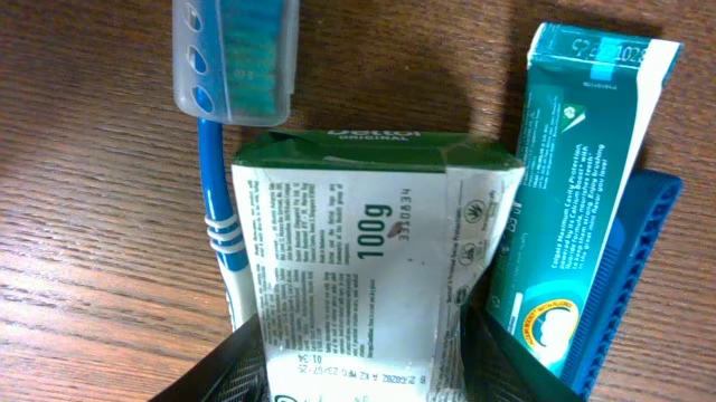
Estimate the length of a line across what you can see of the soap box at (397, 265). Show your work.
Physical span ≈ 4.5 cm
Edge pixels: (251, 265), (486, 265)
Span in the image = 486 - 251 = 235 px
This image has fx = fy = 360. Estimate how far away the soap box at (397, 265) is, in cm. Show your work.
Depth = focal length * physical span / span in the image = 360 * 4.5 / 235 = 6.9 cm
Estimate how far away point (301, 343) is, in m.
0.07
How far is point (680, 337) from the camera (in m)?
0.11
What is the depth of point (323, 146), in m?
0.07
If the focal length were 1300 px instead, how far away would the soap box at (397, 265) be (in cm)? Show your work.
Depth = focal length * physical span / span in the image = 1300 * 4.5 / 235 = 24.9 cm
